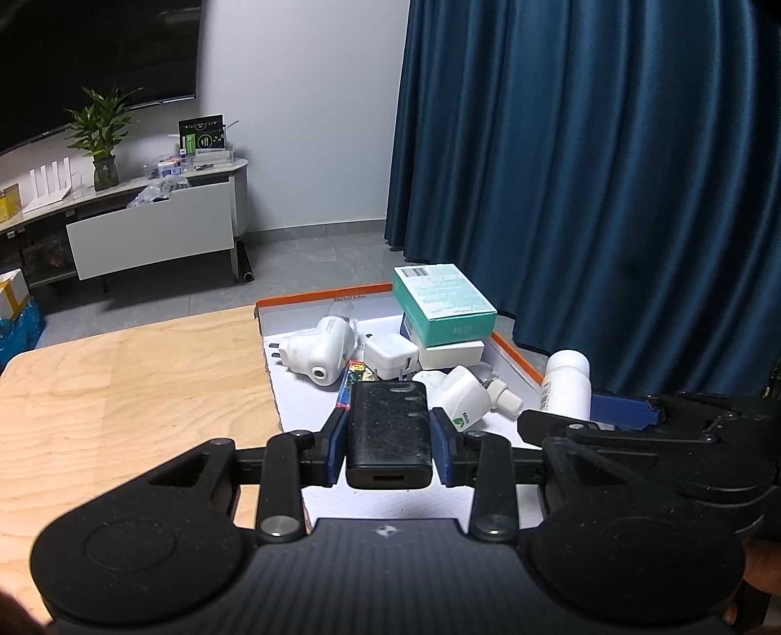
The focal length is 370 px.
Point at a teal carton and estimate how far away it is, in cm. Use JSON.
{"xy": [442, 301], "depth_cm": 32.9}
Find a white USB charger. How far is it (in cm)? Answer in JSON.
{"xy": [391, 359], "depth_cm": 32.3}
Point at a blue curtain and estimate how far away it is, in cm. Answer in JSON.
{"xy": [610, 171], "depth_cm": 70.2}
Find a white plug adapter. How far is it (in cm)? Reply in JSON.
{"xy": [318, 349], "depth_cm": 32.6}
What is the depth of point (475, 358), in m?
0.342
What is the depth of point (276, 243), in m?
1.610
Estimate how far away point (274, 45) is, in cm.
108.4
